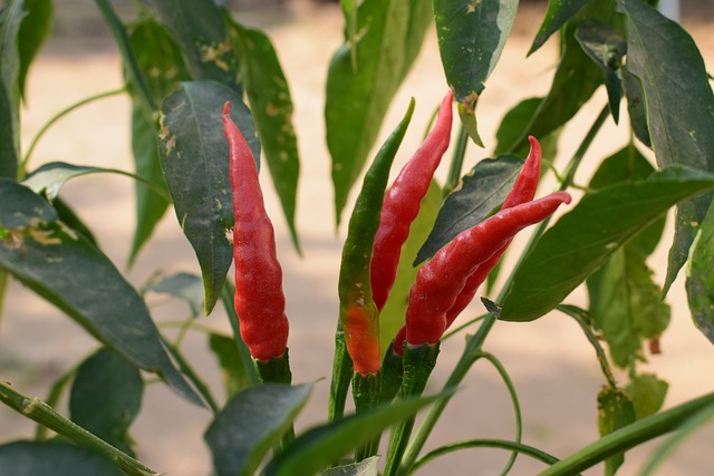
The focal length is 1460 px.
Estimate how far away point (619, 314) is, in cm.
56.4
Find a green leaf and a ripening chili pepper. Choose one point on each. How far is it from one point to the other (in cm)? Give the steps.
Green leaf: pixel (202, 173), depth ≈ 41.1 cm
Ripening chili pepper: pixel (254, 254), depth ≈ 39.7 cm
Gap across the image ≈ 2.8 cm
Depth gap = 41.1 - 39.7 = 1.4 cm
Straight-line distance = √(gap across the image² + depth gap²) = √(2.8² + 1.4²) = 3.1 cm
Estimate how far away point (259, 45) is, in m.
0.556
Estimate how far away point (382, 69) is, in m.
0.555
